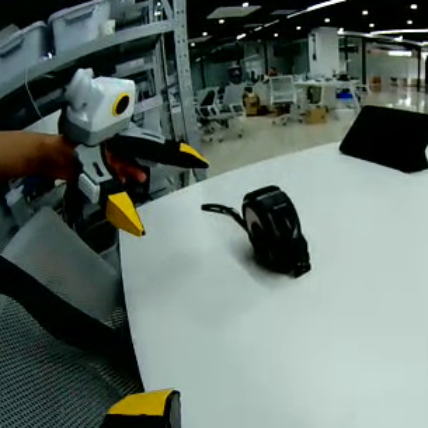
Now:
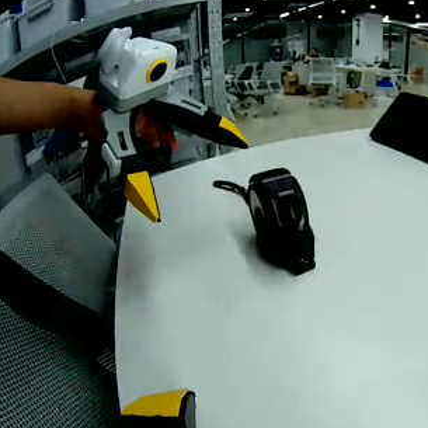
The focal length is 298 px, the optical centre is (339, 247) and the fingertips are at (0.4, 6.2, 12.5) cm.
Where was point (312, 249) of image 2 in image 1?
[306, 254]
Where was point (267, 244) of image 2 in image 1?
[265, 254]
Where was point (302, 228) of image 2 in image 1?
[296, 236]
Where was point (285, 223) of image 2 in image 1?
[282, 233]
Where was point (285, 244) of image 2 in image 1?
[282, 252]
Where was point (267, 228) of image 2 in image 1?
[265, 239]
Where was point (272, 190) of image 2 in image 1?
[267, 205]
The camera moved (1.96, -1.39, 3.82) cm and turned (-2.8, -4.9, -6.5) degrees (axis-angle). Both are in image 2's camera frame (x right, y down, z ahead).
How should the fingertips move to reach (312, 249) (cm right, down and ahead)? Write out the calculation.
Same point in image 1: (306, 254)
Lens distortion: small
Without the rotation = (306, 254) rotated by (2.8, 4.9, 6.5) degrees = (332, 237)
Shift in x = 332 - 312 = 20 px
Pixels from centre = 332 - 339 = -7 px
Depth = (focal length * move right - pixels from centre * move ahead) / shift = (298 * 1.96 - (-7) * 3.82) / 20 = (584.08 - (-26.74)) / 20 = 610.82 / 20 = 30.5 cm
Right of the camera = (x - centre x) * depth / focal length = (312 - 339) * 30.5 / 298 = -2.8 cm
Down from the camera = (y - centre y) * depth / focal length = (249 - 247) * 30.5 / 298 = 0.2 cm
From the fingertips = (right, down, depth) - fingertips = (-2.8, 0.2, 30.5) - (0.4, 6.2, 12.5) = (-3.2, -6.0, 18.0) cm
If I closed now, would that point be between the fingertips? no
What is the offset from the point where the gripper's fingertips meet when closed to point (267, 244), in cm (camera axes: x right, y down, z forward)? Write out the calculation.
Same point in image 1: (265, 254)
Lens distortion: small
Without the rotation = (265, 254) rotated by (2.8, 4.9, 6.5) degrees = (292, 233)
Shift in x = 292 - 267 = 25 px
Pixels from centre = 292 - 339 = -47 px
Depth = (focal length * move right - pixels from centre * move ahead) / shift = (298 * 1.96 - (-47) * 3.82) / 25 = (584.08 - (-179.54)) / 25 = 763.62 / 25 = 30.5 cm
Right of the camera = (x - centre x) * depth / focal length = (267 - 339) * 30.5 / 298 = -7.4 cm
Down from the camera = (y - centre y) * depth / focal length = (244 - 247) * 30.5 / 298 = -0.3 cm
From the fingertips = (right, down, depth) - fingertips = (-7.4, -0.3, 30.5) - (0.4, 6.2, 12.5) = (-7.8, -6.5, 18.0) cm
If I closed now, would that point be between the fingertips? no
